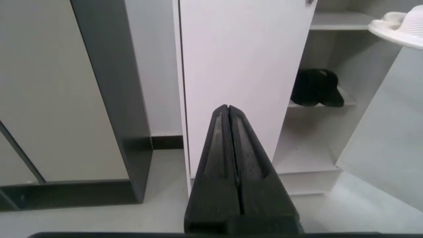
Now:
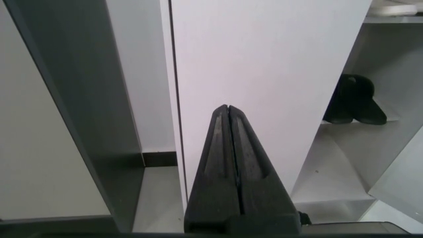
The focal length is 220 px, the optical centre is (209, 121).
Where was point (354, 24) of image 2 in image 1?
[304, 32]
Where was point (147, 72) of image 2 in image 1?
[157, 67]
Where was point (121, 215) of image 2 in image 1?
[137, 181]
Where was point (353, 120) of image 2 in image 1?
[319, 104]
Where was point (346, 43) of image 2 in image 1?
[300, 44]
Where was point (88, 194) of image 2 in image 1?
[114, 160]
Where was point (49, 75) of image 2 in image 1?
[97, 66]
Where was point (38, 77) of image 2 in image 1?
[90, 68]
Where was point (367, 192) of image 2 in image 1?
[334, 164]
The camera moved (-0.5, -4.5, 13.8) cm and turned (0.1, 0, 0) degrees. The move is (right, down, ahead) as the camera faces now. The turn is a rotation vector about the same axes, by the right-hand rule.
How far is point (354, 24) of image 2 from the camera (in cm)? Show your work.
Match in image 1: (304, 32)
Lens distortion: small
With the camera's turn undone = (304, 32) rotated by (-0.1, 0, 0) degrees = (304, 32)
Parallax in x = 304 - 354 = -50 px
Pixels from centre = 304 - 209 = 95 px
Depth = (focal length × move right - pixels from centre × move ahead) / parallax = (220 × (-0.5) - 95 × 13.8) / (-50) = (-110 - 1311) / (-50) = -1421 / (-50) = 28.4 cm
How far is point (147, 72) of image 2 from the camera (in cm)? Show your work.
Match in image 1: (157, 67)
Lens distortion: small
With the camera's turn undone = (157, 67) rotated by (-0.1, 0, 0) degrees = (157, 67)
Parallax in x = 157 - 147 = 10 px
Pixels from centre = 157 - 209 = -52 px
Depth = (focal length × move right - pixels from centre × move ahead) / parallax = (220 × (-0.5) - (-52) × 13.8) / 10 = (-110 - (-717.6)) / 10 = 607.6 / 10 = 60.8 cm
